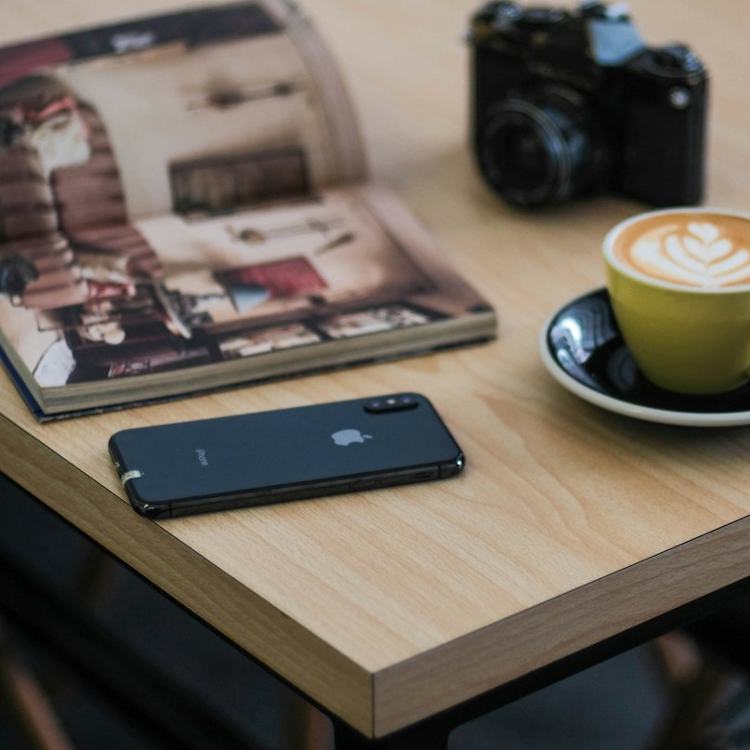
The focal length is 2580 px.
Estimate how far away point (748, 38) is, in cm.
153.7
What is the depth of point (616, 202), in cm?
131.6
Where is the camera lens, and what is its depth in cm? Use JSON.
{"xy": [536, 150], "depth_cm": 127.8}
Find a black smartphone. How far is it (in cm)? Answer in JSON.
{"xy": [284, 456], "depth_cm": 107.3}
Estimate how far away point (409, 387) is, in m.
1.14
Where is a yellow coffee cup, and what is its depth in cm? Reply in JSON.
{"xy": [709, 297], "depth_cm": 107.9}
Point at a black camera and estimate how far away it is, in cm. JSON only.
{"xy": [583, 106], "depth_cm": 128.5}
